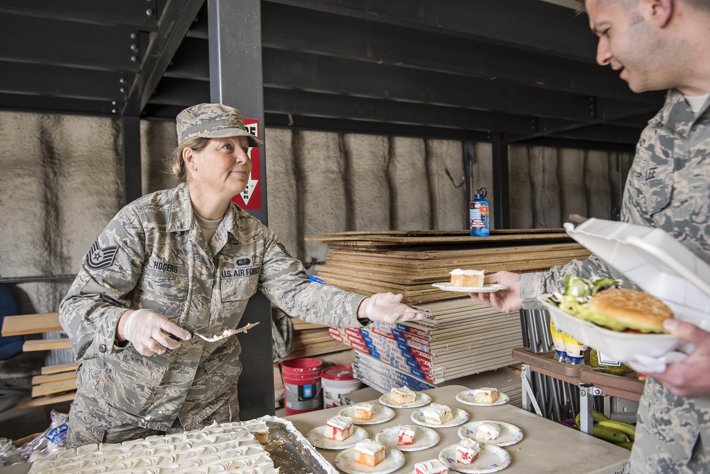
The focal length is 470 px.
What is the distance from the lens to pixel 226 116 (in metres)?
2.25

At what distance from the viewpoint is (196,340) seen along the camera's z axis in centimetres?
222

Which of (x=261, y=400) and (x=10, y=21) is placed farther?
(x=10, y=21)

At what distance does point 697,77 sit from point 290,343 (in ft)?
15.9

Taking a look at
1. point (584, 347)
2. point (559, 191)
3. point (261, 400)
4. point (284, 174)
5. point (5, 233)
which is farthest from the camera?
point (559, 191)

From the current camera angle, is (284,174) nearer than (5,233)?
No

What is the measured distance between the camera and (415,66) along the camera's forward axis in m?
4.54

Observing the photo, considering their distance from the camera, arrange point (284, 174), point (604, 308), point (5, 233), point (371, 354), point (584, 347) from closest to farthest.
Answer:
point (604, 308) < point (584, 347) < point (371, 354) < point (5, 233) < point (284, 174)

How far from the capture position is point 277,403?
514cm

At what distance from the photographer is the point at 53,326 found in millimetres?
4859

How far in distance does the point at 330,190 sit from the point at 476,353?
4434mm

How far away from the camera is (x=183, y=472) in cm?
164

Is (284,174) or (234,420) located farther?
(284,174)

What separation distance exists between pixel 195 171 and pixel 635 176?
6.12 ft

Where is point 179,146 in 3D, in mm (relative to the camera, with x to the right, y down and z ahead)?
(-865, -447, 2314)

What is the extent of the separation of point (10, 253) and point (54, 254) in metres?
0.45

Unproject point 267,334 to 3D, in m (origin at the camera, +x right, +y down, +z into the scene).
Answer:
(-0.53, 0.59, 2.84)

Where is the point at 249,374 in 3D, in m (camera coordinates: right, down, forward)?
(-0.63, 0.82, 2.79)

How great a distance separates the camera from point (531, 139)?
28.2ft

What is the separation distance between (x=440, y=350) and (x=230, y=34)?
2316 mm

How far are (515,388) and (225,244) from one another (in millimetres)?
2261

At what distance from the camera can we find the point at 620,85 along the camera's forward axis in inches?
223

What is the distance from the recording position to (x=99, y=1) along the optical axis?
3.48 metres
